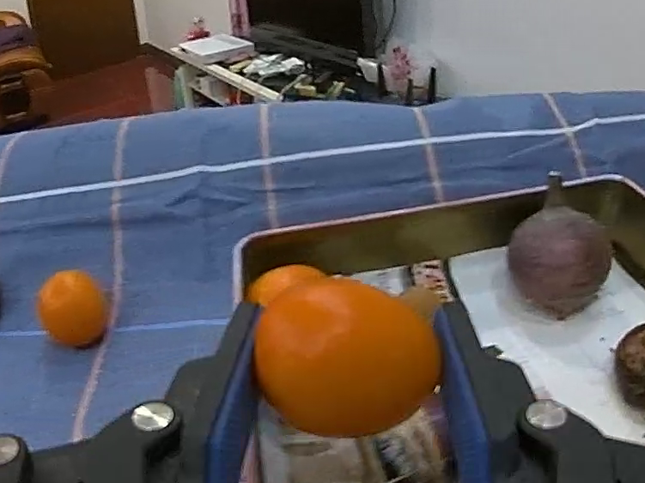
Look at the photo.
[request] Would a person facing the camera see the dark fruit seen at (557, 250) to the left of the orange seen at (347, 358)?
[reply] yes
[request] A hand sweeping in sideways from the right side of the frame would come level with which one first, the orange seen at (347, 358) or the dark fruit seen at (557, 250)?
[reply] the dark fruit
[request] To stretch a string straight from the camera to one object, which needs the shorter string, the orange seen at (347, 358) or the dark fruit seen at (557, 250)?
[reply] the orange
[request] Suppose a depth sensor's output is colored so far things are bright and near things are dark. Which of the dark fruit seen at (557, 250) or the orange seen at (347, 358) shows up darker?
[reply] the orange
